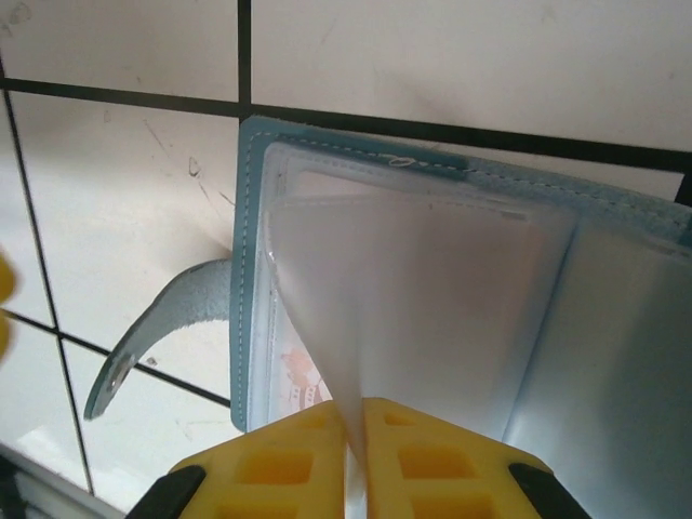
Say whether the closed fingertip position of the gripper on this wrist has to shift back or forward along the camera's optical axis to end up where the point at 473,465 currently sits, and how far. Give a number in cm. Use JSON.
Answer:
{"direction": "back", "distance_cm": 2.9}

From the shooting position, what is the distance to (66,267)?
16.6 centimetres

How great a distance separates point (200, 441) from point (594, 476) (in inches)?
5.41

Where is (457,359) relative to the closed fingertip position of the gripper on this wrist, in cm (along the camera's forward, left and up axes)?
(0.6, -2.4, 1.2)

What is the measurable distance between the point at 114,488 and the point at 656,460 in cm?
23.0

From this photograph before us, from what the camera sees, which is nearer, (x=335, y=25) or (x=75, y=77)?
(x=335, y=25)

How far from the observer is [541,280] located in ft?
0.286

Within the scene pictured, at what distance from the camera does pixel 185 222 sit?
0.133m

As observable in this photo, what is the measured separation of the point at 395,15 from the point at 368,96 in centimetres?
1.7

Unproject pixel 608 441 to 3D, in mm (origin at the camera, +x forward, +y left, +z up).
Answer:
(89, -55, -37)

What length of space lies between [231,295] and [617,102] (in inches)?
4.27

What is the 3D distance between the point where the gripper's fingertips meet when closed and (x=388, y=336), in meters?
0.022

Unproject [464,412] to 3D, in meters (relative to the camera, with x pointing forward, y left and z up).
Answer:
(0.103, -0.029, -0.036)

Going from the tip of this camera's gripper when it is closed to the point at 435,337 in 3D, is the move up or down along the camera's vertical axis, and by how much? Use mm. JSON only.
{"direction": "up", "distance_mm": 17}

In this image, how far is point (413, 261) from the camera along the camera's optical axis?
96mm

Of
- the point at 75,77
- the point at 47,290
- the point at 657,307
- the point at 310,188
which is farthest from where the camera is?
the point at 47,290

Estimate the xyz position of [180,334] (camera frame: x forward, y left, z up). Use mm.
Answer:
(152, 59, -25)

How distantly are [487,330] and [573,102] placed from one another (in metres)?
0.049

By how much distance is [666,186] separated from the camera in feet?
0.263

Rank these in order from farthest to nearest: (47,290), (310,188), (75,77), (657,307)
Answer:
(47,290), (75,77), (310,188), (657,307)

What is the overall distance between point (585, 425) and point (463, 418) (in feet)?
0.086

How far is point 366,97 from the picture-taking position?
98 mm

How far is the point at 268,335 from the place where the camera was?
0.425 feet

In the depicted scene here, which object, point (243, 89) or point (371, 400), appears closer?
point (371, 400)

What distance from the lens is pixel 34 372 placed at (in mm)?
205

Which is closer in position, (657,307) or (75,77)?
(657,307)

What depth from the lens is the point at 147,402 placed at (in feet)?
0.572
